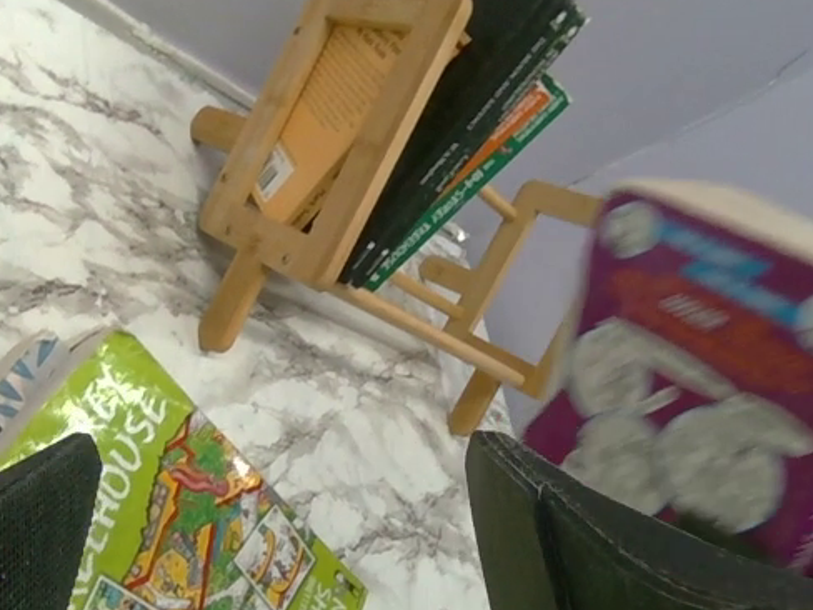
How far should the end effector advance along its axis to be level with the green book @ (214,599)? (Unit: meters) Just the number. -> 0.040
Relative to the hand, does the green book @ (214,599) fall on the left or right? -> left
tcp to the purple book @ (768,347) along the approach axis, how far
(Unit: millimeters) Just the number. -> 90
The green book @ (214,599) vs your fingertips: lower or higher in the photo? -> lower
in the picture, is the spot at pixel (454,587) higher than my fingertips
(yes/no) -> no
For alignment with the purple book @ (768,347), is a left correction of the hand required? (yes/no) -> no
